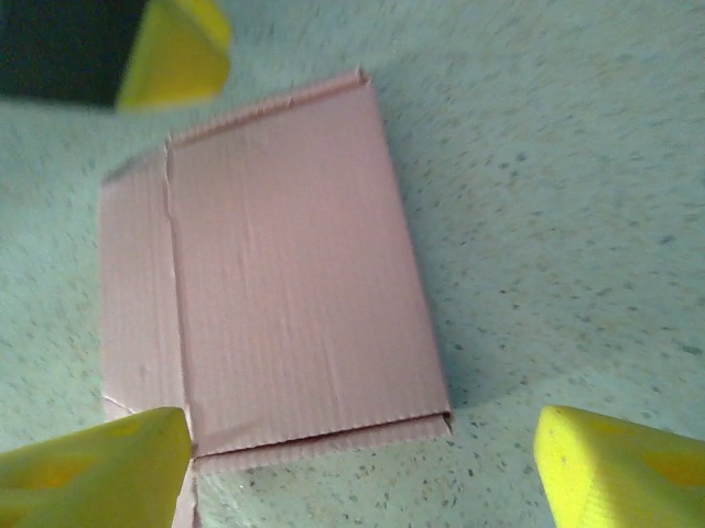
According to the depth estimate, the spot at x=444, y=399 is 15.4 cm from the camera.
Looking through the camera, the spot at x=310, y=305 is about 17.2 cm away.
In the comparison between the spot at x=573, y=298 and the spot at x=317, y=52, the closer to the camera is the spot at x=573, y=298.
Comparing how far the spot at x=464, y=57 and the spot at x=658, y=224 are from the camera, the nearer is the spot at x=658, y=224.
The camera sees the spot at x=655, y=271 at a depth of 18.2 cm.
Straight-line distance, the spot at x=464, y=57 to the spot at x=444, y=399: 17.7 cm.
